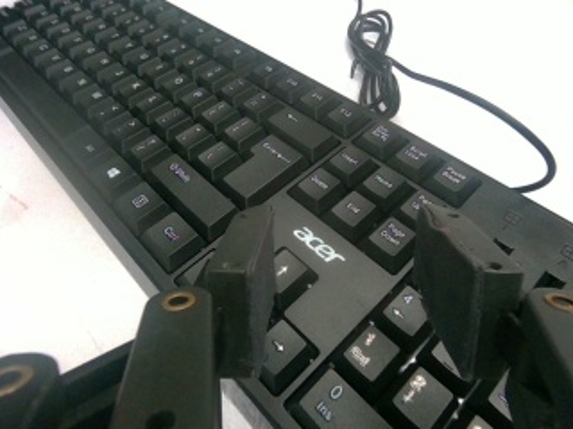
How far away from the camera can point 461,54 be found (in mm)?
258

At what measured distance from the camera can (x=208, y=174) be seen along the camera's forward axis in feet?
0.571

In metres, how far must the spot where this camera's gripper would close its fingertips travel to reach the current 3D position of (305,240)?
0.040

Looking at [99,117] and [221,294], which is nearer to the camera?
[221,294]

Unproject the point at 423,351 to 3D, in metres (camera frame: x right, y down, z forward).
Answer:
(0.043, 0.043, 0.118)

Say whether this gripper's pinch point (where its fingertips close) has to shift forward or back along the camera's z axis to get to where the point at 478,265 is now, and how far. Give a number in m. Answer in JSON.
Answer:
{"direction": "back", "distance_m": 0.042}

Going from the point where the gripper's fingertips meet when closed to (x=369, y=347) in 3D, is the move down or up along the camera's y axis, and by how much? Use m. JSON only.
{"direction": "down", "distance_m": 0.035}

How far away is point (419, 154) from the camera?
16.5cm

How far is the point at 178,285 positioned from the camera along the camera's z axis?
14.6 centimetres

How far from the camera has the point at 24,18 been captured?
0.295 meters

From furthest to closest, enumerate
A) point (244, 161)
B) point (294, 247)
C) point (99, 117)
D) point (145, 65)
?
point (145, 65), point (99, 117), point (244, 161), point (294, 247)

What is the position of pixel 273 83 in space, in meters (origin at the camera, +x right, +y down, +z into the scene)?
(-0.007, -0.071, 0.210)

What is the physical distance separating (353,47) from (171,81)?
0.123m

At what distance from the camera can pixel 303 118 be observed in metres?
0.187

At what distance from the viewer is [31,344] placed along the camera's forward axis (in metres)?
0.152

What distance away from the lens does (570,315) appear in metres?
0.061

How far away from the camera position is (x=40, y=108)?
8.55 inches

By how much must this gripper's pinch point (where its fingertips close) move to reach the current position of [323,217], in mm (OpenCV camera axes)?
(-1, -5, 44)

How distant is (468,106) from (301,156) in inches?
4.68

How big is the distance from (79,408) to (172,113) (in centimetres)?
16.2

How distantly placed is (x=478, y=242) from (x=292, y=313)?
72 millimetres

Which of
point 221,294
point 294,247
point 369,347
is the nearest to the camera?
point 221,294

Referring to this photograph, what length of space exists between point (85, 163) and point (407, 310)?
0.155 m

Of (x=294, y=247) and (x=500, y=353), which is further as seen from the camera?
(x=294, y=247)

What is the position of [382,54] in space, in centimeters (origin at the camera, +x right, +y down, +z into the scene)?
(5.8, -9.6, 22.9)

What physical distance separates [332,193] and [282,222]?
2.4 cm

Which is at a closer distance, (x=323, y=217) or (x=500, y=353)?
(x=500, y=353)
